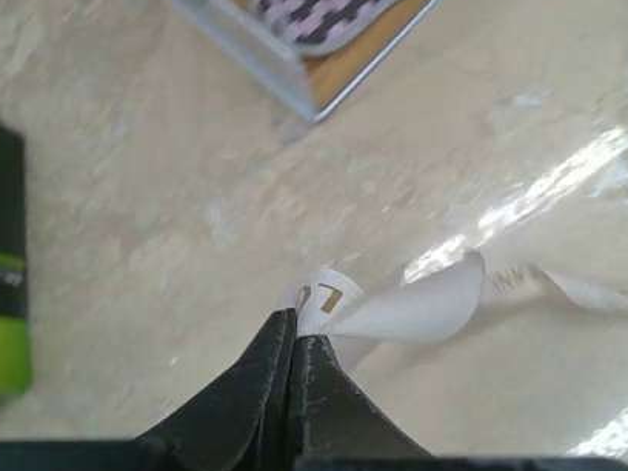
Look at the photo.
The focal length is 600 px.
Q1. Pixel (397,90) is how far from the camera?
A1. Looks like 408 mm.

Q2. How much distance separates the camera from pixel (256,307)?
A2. I'd estimate 391 mm.

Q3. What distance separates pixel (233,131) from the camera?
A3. Approximately 418 mm.

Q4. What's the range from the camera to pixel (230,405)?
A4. I'd estimate 89 mm.

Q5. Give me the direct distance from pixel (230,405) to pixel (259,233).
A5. Around 314 mm.

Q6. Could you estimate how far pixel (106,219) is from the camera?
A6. Around 417 mm.

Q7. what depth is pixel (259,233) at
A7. About 401 mm from the camera.

